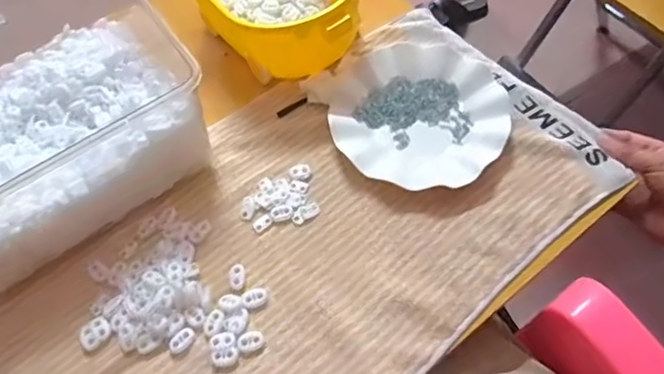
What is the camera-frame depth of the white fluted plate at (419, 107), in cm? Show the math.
Opposite edges: (327, 118), (511, 119)
Actual span parallel to the image plane ≈ 19.7 cm
Apparent span = √((511 − 327)² + (119 − 118)²) = 184 px
Focal length ≈ 530 px
Distance from the camera = focal length × actual span / apparent span = 530 × 19.7 / 184 = 56.7 cm
